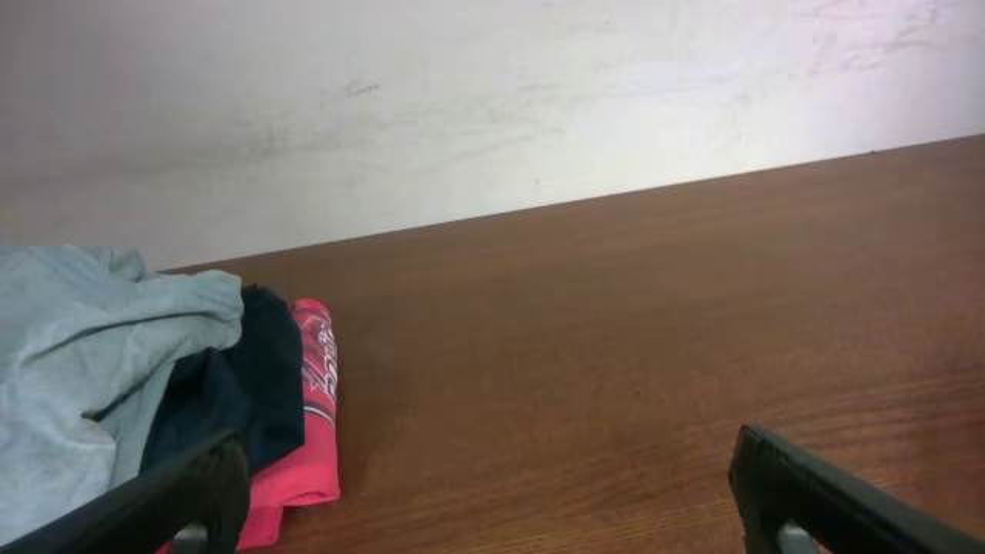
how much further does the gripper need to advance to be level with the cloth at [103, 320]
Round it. 15 cm
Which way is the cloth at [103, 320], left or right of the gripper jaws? left
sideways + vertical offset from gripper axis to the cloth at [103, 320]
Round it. left: 20 cm / down: 6 cm
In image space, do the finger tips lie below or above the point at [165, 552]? above
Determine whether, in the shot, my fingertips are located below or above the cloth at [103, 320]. below
